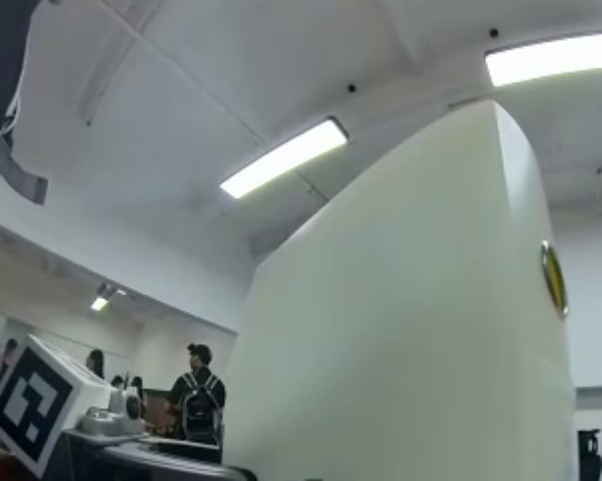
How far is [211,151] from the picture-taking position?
3087 mm

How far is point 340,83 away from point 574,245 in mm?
2140

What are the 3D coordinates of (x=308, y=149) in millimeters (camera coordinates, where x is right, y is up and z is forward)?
(28, 594, 2129)

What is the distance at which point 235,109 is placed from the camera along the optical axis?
268.9 centimetres

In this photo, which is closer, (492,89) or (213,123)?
(492,89)

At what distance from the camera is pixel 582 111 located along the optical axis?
60.40 inches

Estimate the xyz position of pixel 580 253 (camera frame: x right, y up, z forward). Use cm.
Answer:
(200.5, 5.2, 163.4)

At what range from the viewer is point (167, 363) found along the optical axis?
5.612 m

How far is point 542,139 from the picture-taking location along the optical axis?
1846mm

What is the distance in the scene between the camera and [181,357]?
5.272m

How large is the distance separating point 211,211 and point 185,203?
0.312m

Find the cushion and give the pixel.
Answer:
(416, 425)

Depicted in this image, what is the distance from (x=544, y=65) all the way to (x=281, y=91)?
5.892 ft

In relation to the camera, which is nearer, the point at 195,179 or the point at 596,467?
the point at 596,467

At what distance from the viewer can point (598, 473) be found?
0.662 metres

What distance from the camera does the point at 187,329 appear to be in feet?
18.153

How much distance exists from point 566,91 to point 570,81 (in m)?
0.077

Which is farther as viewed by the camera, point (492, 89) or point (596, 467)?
point (492, 89)
